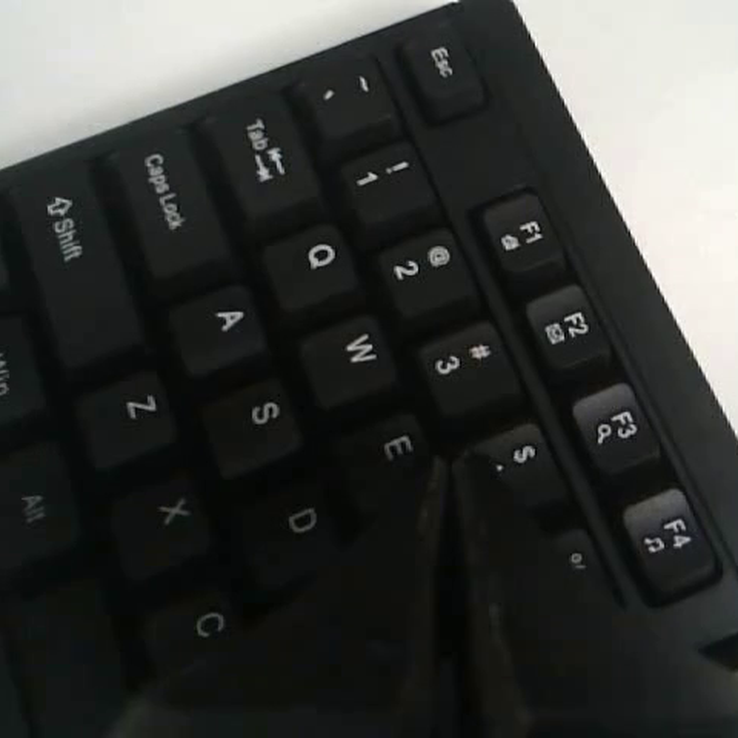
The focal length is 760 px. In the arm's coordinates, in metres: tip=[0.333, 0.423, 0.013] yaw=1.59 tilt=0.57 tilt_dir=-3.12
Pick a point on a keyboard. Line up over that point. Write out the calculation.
Keyboard: pixel (226, 323)
Where the gripper would land: (447, 547)
Gap right in the picture: about -0.039 m
Gap up in the picture: about 0.038 m
Picture right, in the arm's axes = (cos(yaw), sin(yaw)) = (cos(1.59), sin(1.59)) = (-0.019, 1.000)
Picture up, in the arm's axes = (-sin(yaw), cos(yaw)) = (-1.000, -0.019)
Move = gap right * picture right + gap up * picture up = -0.039 * (-0.019, 1.000) + 0.038 * (-1.000, -0.019) = (-0.037, -0.040) m
Target = tip + move = (0.333, 0.423) + (-0.037, -0.040) = (0.296, 0.383) m
Length of the move = sqrt((-0.037)^2 + (-0.040)^2) = 0.054 m
Already lined up (within 0.02 m)? 0.054 >= 0.02, so no
